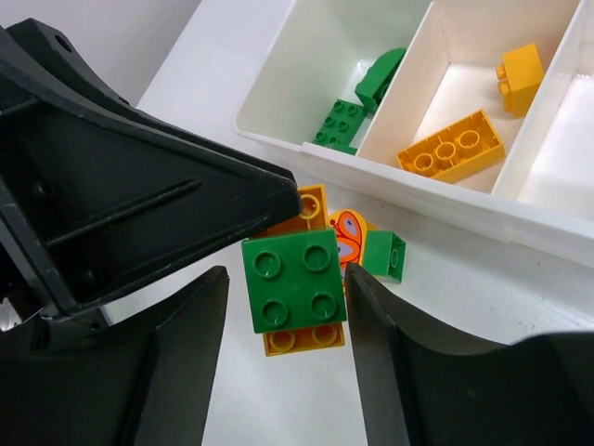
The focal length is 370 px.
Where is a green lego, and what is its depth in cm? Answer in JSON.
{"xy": [293, 279], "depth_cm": 12.1}
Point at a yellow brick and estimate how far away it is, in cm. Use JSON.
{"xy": [462, 149], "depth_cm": 24.4}
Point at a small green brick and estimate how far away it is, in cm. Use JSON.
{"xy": [339, 129], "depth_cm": 31.7}
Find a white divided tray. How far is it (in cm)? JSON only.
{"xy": [535, 216], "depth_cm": 15.0}
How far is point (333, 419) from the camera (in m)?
0.264
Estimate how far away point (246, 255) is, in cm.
12.2
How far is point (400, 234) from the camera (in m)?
0.278
